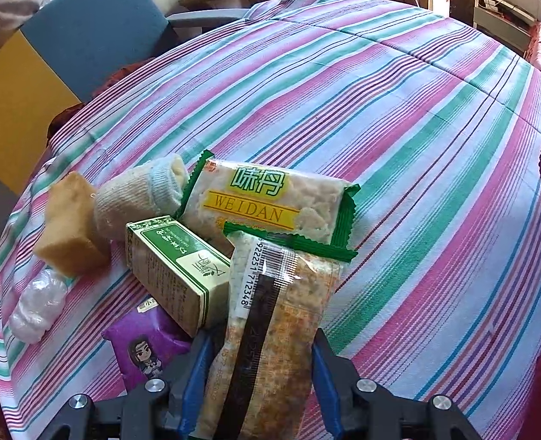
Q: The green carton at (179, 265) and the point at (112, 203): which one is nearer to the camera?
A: Going with the green carton at (179, 265).
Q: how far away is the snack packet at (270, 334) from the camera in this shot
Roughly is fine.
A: Depth: 9 cm.
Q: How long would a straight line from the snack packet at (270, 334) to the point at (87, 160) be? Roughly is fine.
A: Around 33 cm, point to point.
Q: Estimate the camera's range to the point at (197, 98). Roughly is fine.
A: Estimated at 27 cm.
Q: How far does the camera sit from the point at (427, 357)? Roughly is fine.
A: It's about 10 cm away.
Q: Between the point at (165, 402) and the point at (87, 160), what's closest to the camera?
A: Pretty sure it's the point at (165, 402).
